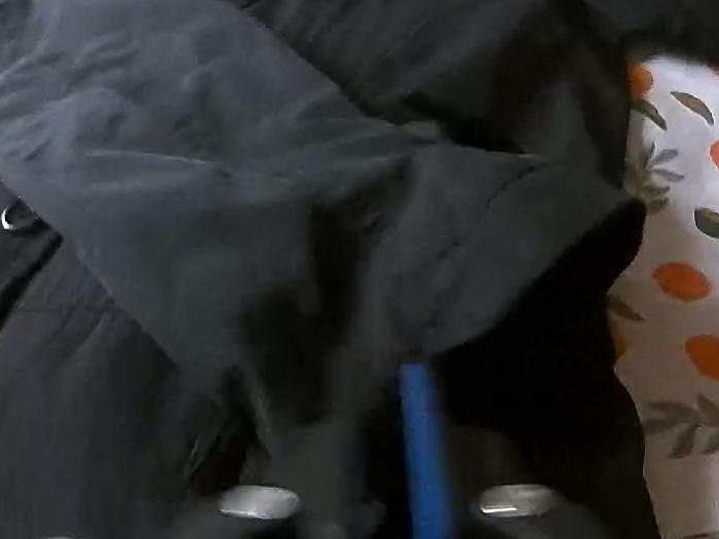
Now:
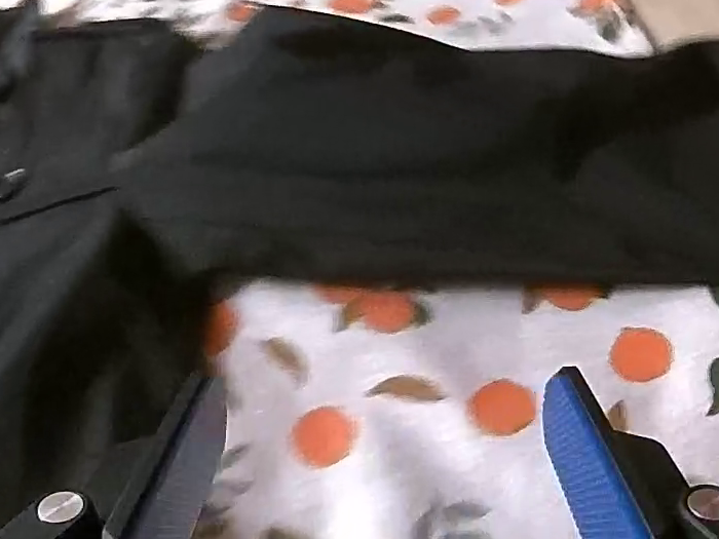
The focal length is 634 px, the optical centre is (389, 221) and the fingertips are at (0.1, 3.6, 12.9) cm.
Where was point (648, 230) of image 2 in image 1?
out of view
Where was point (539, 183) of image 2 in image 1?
out of view
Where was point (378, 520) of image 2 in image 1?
out of view
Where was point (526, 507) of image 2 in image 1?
out of view
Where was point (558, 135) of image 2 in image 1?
out of view
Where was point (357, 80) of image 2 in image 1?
out of view
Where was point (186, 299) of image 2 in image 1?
[610, 54]
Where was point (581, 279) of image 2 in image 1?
out of view
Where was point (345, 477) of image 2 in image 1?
out of view
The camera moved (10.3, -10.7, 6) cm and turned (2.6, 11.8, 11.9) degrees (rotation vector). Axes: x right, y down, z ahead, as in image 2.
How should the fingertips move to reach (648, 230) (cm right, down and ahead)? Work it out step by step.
Same point in image 1: out of view, so can't triangulate
Depth ≈ 21.1 cm
Right of the camera ≈ 9.2 cm
Down from the camera ≈ 0.3 cm
From the fingertips = (right, down, depth) − fingertips = (9.2, 0.3, 21.1) − (0.1, 3.6, 12.9) = (9.1, -3.3, 8.2) cm
Between the fingers? no
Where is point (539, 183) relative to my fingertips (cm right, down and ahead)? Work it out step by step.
Same point in image 1: out of view, so can't triangulate
Depth ≈ 22.3 cm
Right of the camera = (x − centre x) × depth ÷ focal length = (539 − 389) × 22.3 ÷ 634 = 5.3 cm
Down from the camera = (y − centre y) × depth ÷ focal length = (183 − 221) × 22.3 ÷ 634 = -1.3 cm
From the fingertips = (right, down, depth) − fingertips = (5.3, -1.3, 22.3) − (0.1, 3.6, 12.9) = (5.2, -4.9, 9.4) cm
Between the fingers? no
